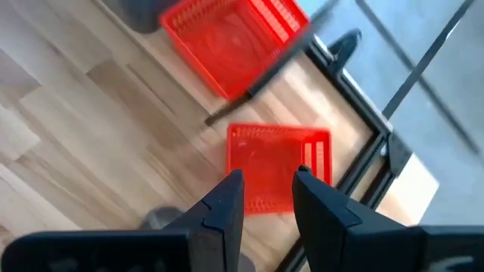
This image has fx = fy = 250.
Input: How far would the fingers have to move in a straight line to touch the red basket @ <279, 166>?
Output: 281 mm.
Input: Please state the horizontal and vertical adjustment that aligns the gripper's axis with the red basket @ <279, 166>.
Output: 40 mm right, 124 mm down.
